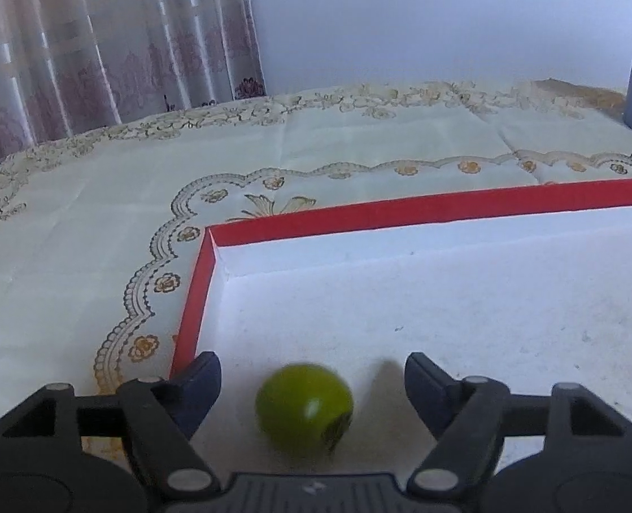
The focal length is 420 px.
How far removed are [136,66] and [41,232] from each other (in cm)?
65.7

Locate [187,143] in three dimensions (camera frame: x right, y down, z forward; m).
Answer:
(-0.138, -0.121, 0.427)

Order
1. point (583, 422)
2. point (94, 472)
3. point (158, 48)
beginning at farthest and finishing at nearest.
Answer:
1. point (158, 48)
2. point (583, 422)
3. point (94, 472)

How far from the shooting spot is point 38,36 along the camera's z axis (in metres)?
0.630

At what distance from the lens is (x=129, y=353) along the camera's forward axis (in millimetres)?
205

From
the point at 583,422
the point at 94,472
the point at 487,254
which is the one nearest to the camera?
the point at 94,472

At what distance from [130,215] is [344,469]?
0.869 feet

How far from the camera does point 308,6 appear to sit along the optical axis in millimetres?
1019

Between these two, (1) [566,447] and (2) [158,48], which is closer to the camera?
(1) [566,447]

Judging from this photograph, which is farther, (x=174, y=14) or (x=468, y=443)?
(x=174, y=14)

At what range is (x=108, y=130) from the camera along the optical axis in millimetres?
525

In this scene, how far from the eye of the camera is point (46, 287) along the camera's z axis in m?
0.256

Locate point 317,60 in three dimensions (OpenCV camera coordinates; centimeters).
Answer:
(0.5, -55.7, 111.3)

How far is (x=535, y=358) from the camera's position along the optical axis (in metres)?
0.173

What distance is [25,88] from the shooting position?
0.617 m

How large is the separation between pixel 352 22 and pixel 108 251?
0.986 meters

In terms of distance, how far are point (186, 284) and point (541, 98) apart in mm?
485

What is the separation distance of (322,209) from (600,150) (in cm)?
31.3

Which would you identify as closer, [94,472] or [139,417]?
[94,472]

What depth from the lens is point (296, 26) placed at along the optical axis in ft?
3.498

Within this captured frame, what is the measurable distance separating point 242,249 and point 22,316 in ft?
0.537

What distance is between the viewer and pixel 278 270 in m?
0.238

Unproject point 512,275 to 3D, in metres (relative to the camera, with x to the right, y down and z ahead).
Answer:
(0.109, 0.010, 0.216)
